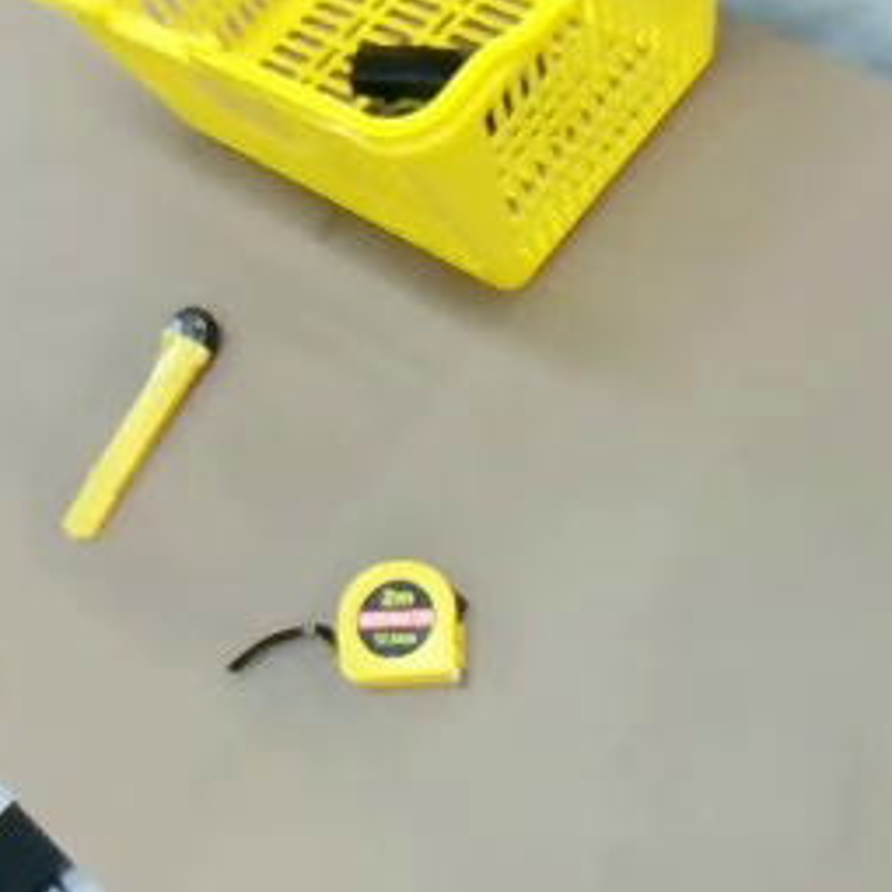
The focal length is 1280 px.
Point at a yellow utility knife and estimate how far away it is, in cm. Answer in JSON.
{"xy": [134, 428], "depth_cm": 67.1}
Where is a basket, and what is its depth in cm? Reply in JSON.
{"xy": [515, 176], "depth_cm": 57.1}
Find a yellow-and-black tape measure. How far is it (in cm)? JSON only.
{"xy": [397, 620], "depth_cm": 59.1}
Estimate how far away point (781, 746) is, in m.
0.557
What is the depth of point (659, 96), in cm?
64.1
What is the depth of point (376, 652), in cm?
58.9
